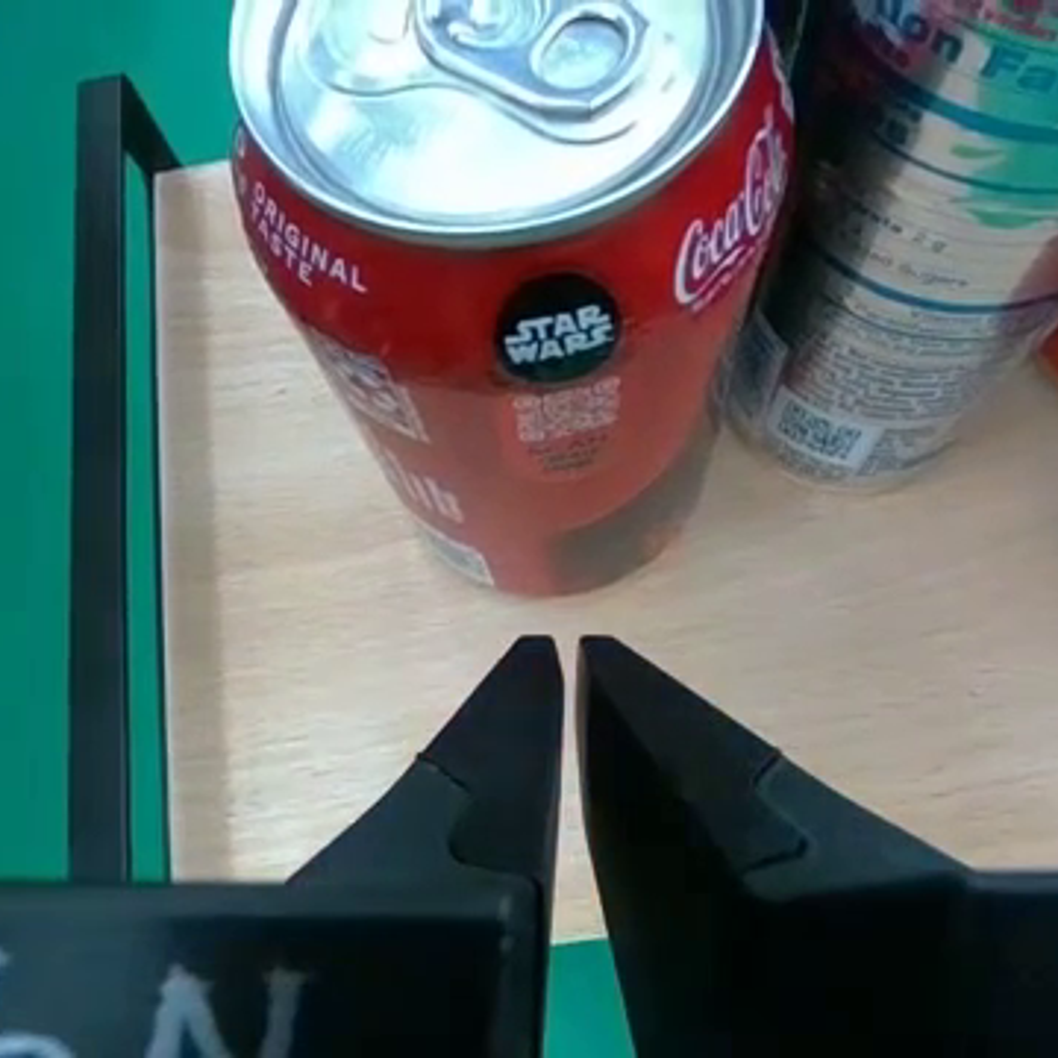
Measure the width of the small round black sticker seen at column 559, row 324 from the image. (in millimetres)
I'd estimate 12 millimetres.
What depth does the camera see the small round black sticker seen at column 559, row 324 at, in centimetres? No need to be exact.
About 10 centimetres from the camera.
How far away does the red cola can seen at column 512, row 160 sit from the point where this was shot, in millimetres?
That's 93 millimetres.
